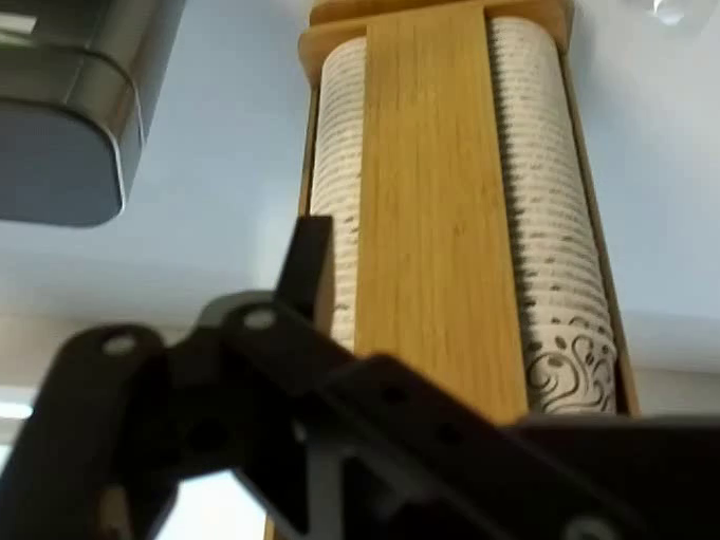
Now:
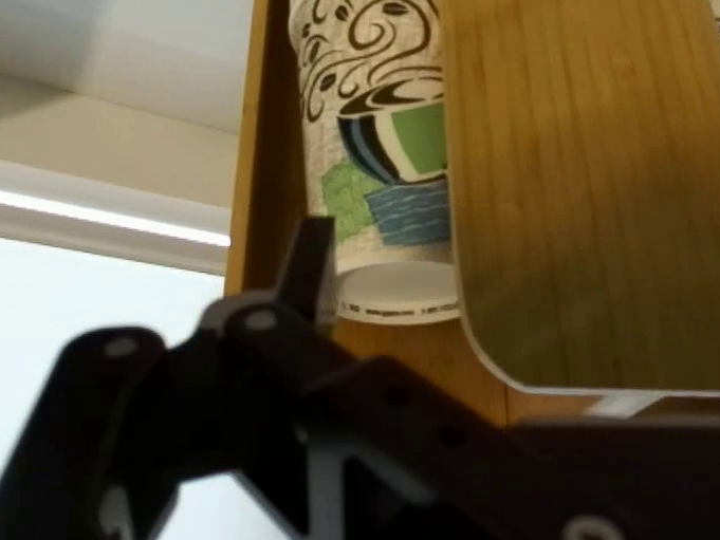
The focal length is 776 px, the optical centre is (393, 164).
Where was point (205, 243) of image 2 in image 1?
hidden
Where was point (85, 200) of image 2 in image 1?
hidden
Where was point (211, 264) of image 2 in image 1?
hidden
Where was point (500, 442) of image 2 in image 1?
on the gripper
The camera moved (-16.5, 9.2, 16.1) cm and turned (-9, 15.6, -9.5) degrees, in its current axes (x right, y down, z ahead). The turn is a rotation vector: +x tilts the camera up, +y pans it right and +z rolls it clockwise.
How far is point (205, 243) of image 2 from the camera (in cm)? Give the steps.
In image 1: hidden, so can't triangulate
Estimated depth ≈ 92.9 cm
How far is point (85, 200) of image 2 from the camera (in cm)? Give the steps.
In image 1: hidden, so can't triangulate
Estimated depth ≈ 84.6 cm
